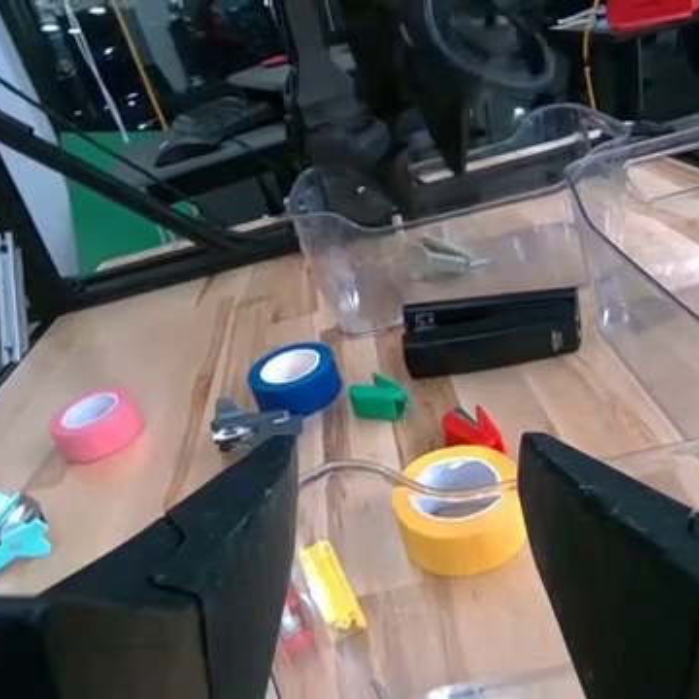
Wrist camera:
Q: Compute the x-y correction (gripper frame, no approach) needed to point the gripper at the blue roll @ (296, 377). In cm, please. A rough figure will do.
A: To center the blue roll @ (296, 377) on the tool axis, the gripper moves 5 cm to the left and 11 cm down.
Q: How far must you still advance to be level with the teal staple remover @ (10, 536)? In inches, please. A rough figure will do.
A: I'd say 8 in.
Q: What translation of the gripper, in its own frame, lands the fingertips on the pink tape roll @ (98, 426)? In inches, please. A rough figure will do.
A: In the end effector's own frame, reaching the pink tape roll @ (98, 426) takes a move of 8 in to the left, 6 in down and 11 in forward.
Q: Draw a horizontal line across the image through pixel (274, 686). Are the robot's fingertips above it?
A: Yes.
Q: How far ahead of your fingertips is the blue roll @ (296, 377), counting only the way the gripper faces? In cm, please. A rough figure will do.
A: Roughly 31 cm.
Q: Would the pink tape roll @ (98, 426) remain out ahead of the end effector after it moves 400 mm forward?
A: no
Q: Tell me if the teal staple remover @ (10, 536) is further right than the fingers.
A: no
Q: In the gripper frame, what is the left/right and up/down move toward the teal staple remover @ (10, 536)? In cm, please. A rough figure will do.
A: The in-plane displacement from the gripper axis to the teal staple remover @ (10, 536) amounts to 21 cm to the left and 17 cm down.
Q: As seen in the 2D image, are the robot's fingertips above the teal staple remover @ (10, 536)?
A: Yes.
